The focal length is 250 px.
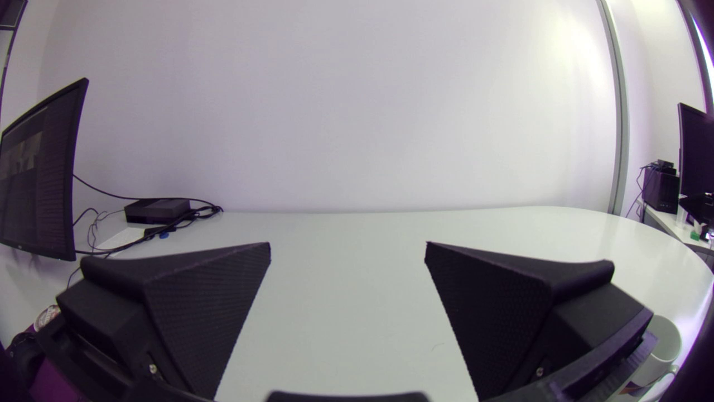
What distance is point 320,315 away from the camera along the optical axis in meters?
0.328

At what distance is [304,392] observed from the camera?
0.194 m

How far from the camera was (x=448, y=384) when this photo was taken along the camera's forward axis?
19.0 cm

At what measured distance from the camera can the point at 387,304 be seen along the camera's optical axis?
1.150 feet

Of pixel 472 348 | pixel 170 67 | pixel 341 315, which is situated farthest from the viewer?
pixel 170 67

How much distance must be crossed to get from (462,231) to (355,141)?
402 mm

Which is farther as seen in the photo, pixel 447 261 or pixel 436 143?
pixel 436 143

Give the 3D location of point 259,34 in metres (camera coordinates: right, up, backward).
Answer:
(-0.275, 0.467, -0.670)

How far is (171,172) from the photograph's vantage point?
30.17 inches

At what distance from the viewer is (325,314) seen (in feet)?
1.081

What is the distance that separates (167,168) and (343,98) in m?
0.679

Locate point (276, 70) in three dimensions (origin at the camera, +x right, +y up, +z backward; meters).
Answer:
(-0.212, 0.341, -0.699)

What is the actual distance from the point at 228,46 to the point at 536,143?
1136 mm

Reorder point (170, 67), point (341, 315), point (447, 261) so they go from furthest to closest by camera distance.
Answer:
point (170, 67), point (341, 315), point (447, 261)

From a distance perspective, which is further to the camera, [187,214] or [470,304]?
[187,214]

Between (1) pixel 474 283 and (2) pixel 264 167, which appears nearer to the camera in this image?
(1) pixel 474 283

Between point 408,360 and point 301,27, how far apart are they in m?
0.836

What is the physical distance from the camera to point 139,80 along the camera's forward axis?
2.234 ft

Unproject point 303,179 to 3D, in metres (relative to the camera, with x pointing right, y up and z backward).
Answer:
(-0.132, 0.010, -0.775)

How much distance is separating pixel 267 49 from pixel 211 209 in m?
0.559

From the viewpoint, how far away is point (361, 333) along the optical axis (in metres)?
0.291

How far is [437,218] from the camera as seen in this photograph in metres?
0.722

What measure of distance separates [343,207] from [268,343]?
55.4 cm
